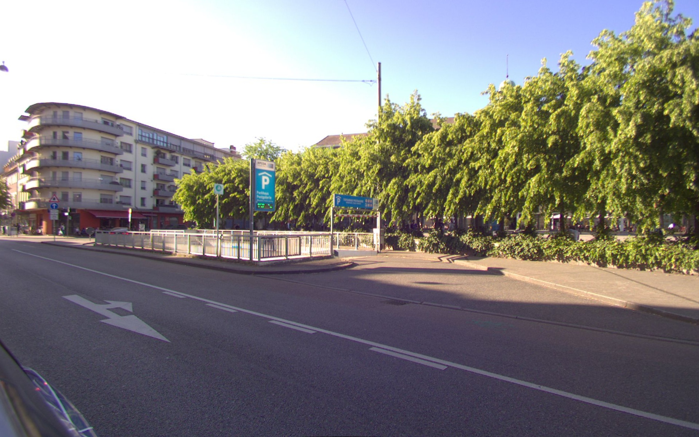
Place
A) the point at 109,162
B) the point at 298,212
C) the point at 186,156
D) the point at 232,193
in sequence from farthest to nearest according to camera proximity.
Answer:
the point at 186,156
the point at 109,162
the point at 232,193
the point at 298,212

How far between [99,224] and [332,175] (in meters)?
45.9

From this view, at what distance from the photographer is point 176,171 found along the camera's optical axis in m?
69.9

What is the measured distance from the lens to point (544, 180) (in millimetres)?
13150

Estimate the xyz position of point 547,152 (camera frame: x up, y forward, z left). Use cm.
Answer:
(231, 1319, -739)

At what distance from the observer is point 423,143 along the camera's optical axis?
1749 cm

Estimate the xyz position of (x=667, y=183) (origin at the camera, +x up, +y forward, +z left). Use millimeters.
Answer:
(916, 10148, -9048)

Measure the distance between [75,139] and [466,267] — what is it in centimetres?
5957

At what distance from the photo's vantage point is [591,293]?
26.6ft

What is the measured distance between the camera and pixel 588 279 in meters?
9.94

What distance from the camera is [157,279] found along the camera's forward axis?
10623 mm

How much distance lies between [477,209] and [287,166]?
17291mm

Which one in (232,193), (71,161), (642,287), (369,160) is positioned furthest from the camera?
(71,161)

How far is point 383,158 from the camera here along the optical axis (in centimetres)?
2026

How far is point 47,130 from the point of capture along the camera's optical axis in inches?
2041

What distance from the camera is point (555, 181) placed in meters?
12.7

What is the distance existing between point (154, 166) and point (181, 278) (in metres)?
62.0

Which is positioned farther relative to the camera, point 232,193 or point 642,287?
point 232,193

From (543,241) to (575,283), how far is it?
529 centimetres

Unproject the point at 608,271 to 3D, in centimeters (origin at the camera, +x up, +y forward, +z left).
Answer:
(-163, 1114, -813)

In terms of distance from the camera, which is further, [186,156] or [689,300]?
[186,156]

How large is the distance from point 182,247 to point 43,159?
5139cm

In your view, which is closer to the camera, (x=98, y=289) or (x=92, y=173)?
(x=98, y=289)
